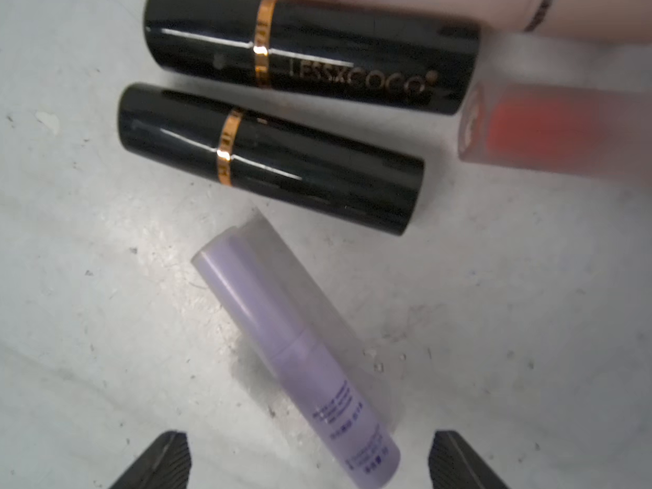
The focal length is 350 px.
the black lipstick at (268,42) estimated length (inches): 3.1
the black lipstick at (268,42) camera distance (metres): 0.082
